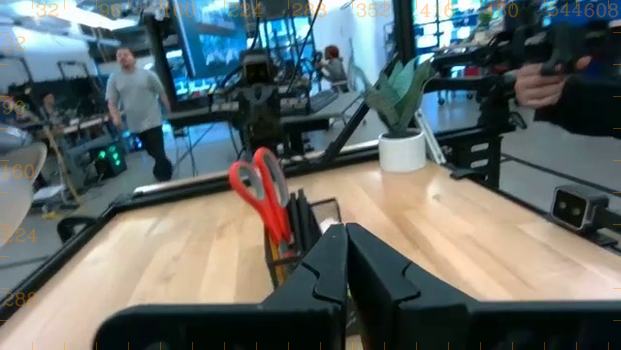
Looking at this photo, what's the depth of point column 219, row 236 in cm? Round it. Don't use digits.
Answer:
fifty-two centimetres
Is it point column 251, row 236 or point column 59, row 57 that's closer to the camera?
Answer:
point column 251, row 236
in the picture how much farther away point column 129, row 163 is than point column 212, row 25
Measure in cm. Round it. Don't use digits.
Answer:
three hundred twenty-one centimetres
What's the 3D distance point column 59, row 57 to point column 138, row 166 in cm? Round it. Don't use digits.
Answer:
one hundred seventy-three centimetres
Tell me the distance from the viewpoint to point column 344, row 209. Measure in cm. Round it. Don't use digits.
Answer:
fifty-four centimetres
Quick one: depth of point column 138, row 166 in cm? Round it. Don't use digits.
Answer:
four hundred twenty-three centimetres
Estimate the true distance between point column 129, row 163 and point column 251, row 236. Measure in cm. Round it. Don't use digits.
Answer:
four hundred seventy-eight centimetres
